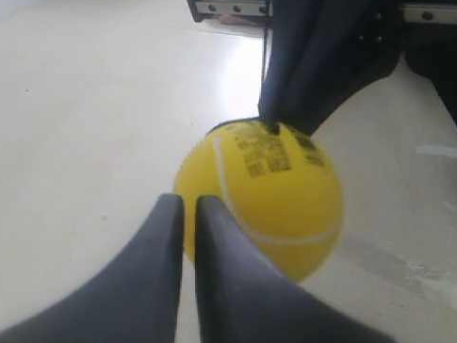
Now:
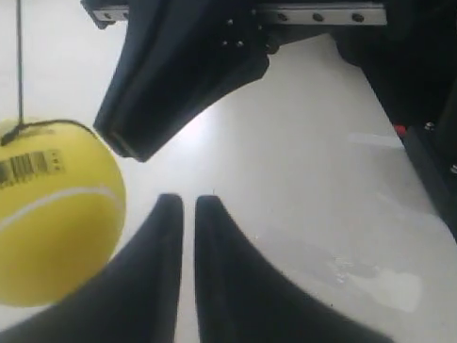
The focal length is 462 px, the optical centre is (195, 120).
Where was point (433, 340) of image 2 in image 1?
out of view
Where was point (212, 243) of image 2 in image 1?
on the gripper
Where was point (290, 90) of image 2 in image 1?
[358, 101]
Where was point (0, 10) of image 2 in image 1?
[83, 21]
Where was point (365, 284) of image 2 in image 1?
[436, 288]
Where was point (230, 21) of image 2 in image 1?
moved
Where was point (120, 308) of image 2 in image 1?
on the gripper
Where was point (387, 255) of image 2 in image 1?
out of view
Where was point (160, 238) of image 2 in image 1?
on the gripper
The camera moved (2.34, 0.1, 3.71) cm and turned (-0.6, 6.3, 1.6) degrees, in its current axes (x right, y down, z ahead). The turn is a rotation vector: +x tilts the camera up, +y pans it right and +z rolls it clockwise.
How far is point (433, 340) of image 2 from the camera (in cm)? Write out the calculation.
In image 1: out of view, so can't triangulate
Depth ≈ 29.2 cm
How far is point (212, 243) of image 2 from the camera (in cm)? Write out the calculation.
In image 1: it moves with the camera, so can't triangulate
Depth ≈ 8.9 cm
